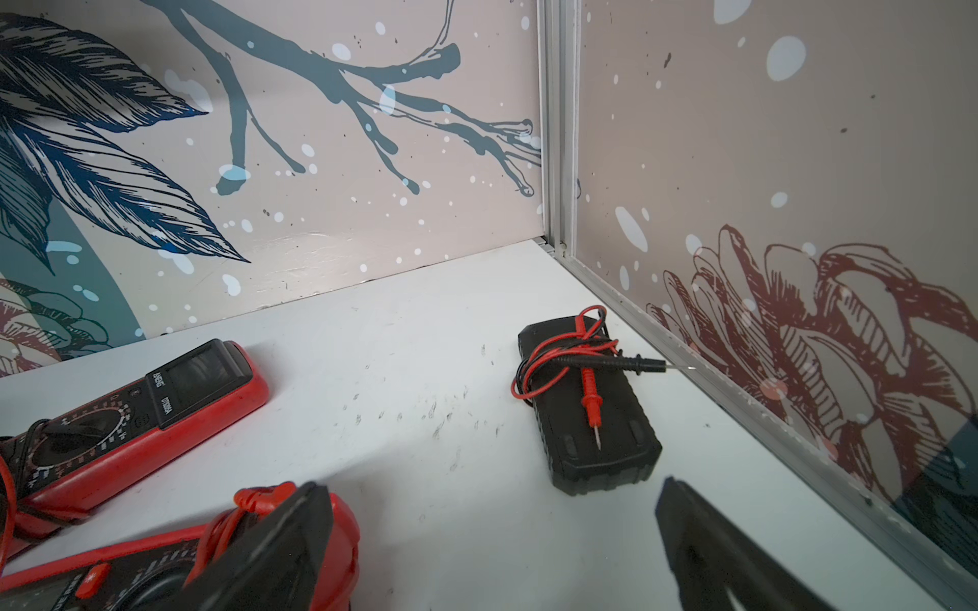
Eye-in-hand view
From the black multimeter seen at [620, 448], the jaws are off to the left as seen in the photo.
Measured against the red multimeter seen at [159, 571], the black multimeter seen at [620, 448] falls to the right in the image.
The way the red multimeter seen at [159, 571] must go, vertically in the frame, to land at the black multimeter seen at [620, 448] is up.
